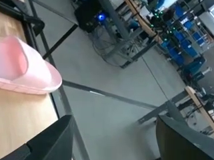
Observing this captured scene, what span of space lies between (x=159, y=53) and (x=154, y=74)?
869 millimetres

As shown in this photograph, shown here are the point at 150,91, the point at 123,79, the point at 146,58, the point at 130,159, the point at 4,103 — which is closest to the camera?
the point at 4,103

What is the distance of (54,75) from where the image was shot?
0.447 meters

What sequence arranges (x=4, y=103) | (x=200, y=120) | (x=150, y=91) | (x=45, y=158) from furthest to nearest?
(x=150, y=91) → (x=200, y=120) → (x=4, y=103) → (x=45, y=158)

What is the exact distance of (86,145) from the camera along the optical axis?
196.0cm

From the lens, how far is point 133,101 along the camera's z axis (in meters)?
3.402

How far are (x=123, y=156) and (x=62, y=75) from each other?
1.089 m

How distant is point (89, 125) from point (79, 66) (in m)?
0.888

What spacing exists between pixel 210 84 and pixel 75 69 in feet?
11.214

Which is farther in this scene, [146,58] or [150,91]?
[146,58]

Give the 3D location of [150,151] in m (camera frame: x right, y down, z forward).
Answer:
(0.562, 0.913, 2.771)

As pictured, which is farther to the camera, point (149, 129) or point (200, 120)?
point (149, 129)

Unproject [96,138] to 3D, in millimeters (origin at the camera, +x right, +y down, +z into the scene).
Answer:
(-106, 579, 2129)

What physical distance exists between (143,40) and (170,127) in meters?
3.643

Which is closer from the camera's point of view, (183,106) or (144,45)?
(183,106)

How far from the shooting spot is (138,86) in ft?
12.979

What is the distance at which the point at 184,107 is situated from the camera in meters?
3.021

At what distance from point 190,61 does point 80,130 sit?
12.961ft

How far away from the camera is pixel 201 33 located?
5060 mm

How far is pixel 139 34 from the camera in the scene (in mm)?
3455

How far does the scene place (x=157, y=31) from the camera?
3314 mm

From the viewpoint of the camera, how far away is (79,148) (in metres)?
1.871

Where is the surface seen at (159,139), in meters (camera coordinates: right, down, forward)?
(0.024, 0.028, 0.101)
